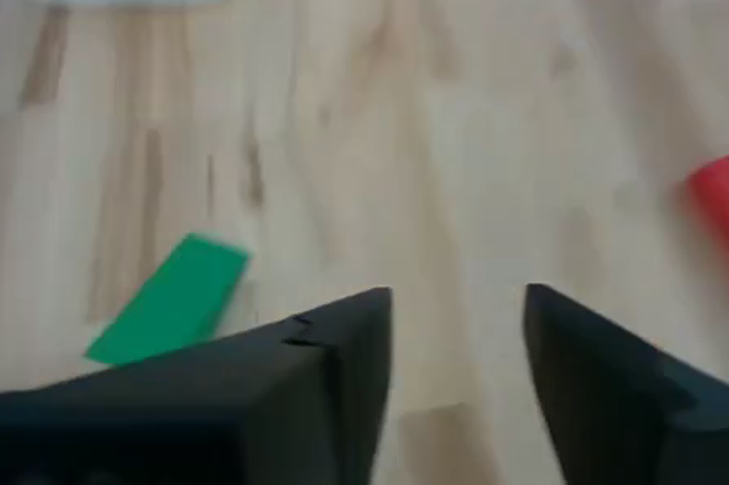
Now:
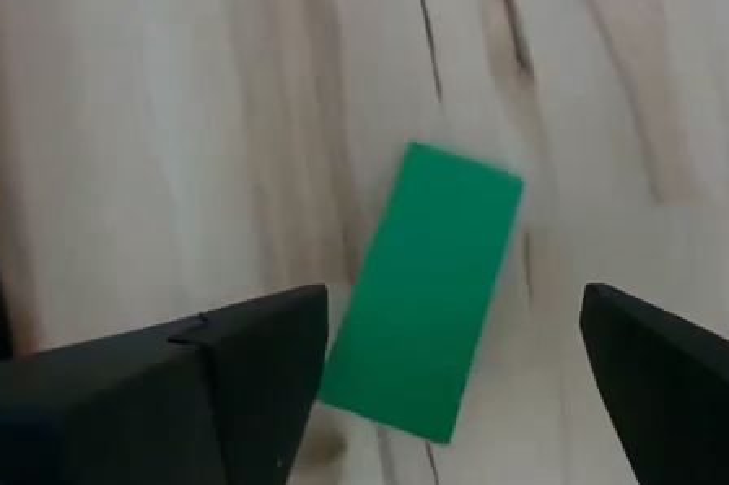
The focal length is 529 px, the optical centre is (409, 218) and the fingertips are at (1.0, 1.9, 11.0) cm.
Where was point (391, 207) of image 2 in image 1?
[162, 263]
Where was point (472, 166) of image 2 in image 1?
[215, 241]
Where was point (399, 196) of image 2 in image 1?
[169, 257]
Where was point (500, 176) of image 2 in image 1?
[230, 247]
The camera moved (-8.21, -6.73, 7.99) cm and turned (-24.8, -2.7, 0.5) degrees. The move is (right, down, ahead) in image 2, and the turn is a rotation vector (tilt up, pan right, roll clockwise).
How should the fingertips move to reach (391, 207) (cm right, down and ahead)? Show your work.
In image 1: (162, 263)
Lens distortion: small
With the camera's turn undone = (162, 263) rotated by (24.8, 2.7, -0.5) degrees = (178, 30)
Shift in x = 178 - 391 = -213 px
Pixels from centre = 178 - 409 = -231 px
Depth = (focal length × move right - pixels from centre × move ahead) / shift = (529 × (-8.21) - (-231) × 7.99) / (-213) = (-4343.09 - (-1845.69)) / (-213) = -2497.4 / (-213) = 11.7 cm
Right of the camera = (x - centre x) × depth / focal length = (391 - 409) × 11.7 / 529 = -0.4 cm
Down from the camera = (y - centre y) × depth / focal length = (207 - 218) × 11.7 / 529 = -0.2 cm
Offset = (right, down, depth) - fingertips = (-0.4, -0.2, 11.7) - (1.0, 1.9, 11.0) = (-1.4, -2.1, 0.7) cm
Would closing now pinch that exact spot? maybe
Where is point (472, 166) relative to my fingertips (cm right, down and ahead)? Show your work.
In image 1: (215, 241)
Lens distortion: small
With the camera's turn undone = (215, 241) rotated by (24.8, 2.7, -0.5) degrees = (228, 4)
Shift in x = 228 - 472 = -244 px
Pixels from centre = 228 - 409 = -181 px
Depth = (focal length × move right - pixels from centre × move ahead) / shift = (529 × (-8.21) - (-181) × 7.99) / (-244) = (-4343.09 - (-1446.19)) / (-244) = -2896.9 / (-244) = 11.9 cm
Right of the camera = (x - centre x) × depth / focal length = (472 - 409) × 11.9 / 529 = 1.4 cm
Down from the camera = (y - centre y) × depth / focal length = (166 - 218) × 11.9 / 529 = -1.2 cm
Offset = (right, down, depth) - fingertips = (1.4, -1.2, 11.9) - (1.0, 1.9, 11.0) = (0.4, -3.1, 0.9) cm
Would closing now pinch that exact spot? no
